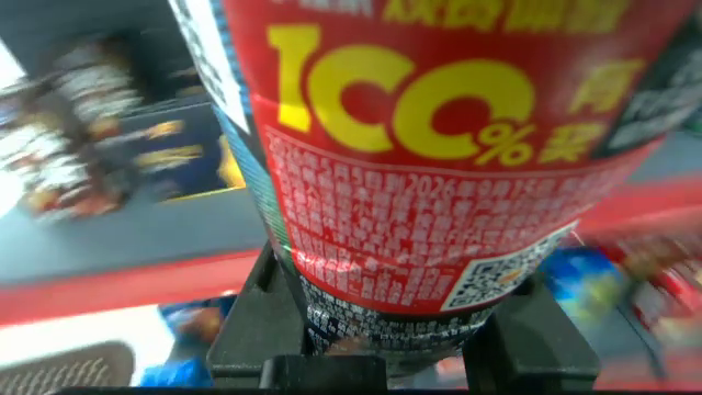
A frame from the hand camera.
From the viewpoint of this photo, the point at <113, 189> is 38 centimetres away.
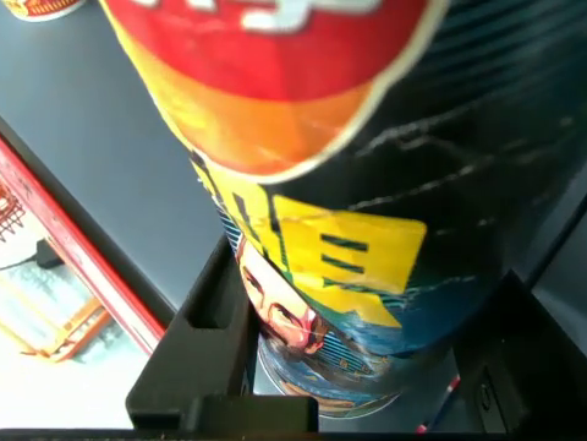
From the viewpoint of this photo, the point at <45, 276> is 122 centimetres away.
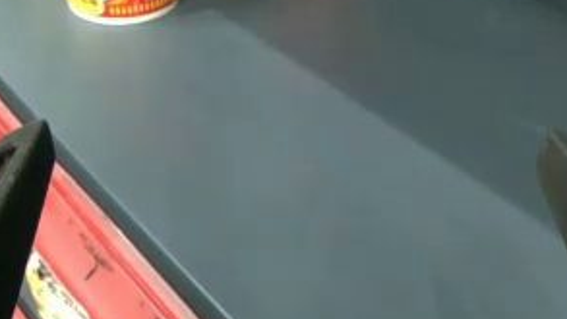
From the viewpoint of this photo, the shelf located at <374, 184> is 26 centimetres away.
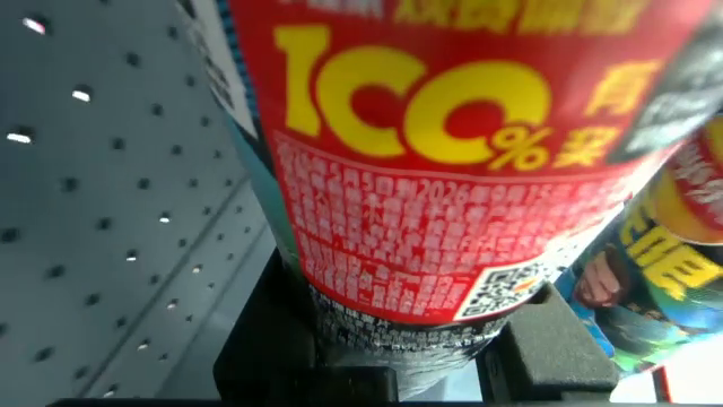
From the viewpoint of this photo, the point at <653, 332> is 15 centimetres away.
